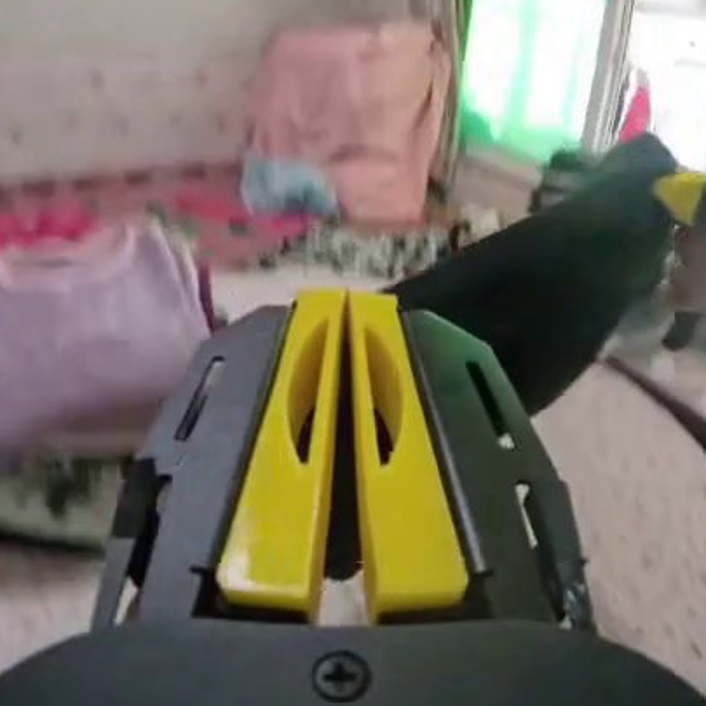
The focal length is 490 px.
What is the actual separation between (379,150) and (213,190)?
814mm

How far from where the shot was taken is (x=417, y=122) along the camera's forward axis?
6.840ft

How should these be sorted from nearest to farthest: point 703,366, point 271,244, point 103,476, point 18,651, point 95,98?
1. point 18,651
2. point 103,476
3. point 703,366
4. point 271,244
5. point 95,98

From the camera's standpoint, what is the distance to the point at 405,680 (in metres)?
0.050

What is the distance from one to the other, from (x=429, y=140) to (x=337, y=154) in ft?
1.446

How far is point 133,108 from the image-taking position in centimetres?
232.2

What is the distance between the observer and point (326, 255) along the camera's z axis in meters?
1.504

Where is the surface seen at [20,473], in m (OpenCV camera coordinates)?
(-0.380, 0.147, 0.481)

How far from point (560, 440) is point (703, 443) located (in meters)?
0.332

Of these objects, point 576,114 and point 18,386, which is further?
point 576,114

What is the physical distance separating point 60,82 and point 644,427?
113.59 inches

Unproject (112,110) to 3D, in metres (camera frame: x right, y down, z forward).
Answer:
(-1.329, -1.299, 2.271)

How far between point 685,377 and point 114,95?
2829 millimetres

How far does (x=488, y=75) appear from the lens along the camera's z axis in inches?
86.19

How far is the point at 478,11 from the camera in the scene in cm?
207.5

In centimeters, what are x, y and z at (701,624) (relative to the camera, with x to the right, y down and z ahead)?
(45.6, 37.2, 49.9)

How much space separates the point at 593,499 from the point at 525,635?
76.2 centimetres

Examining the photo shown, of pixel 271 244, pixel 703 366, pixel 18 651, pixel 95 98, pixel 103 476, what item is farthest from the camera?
pixel 95 98

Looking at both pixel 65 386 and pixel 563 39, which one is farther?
pixel 563 39

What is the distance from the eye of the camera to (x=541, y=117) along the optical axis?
6.694 ft

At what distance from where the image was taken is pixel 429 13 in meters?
2.060

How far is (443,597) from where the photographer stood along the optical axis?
2.56 inches

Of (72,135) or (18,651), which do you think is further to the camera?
(72,135)
